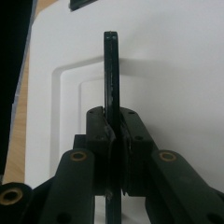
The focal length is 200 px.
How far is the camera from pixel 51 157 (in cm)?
23.9

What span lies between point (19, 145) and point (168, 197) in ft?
1.23

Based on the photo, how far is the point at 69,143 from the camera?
0.23 meters

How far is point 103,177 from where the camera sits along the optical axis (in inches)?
3.34

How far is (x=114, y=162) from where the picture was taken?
9.3cm

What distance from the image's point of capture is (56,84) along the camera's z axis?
24.8cm

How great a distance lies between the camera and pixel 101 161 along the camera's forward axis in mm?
83

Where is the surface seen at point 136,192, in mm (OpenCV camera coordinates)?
(10, 33, 84)

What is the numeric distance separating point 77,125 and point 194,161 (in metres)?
0.13

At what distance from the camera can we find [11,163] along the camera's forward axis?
1.265 feet

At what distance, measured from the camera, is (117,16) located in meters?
0.20

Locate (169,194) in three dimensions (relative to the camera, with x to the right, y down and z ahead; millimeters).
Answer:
(16, 24, 60)

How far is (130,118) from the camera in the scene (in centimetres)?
10.5

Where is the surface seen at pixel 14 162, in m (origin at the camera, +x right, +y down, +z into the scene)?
(-0.191, 0.100, 0.381)
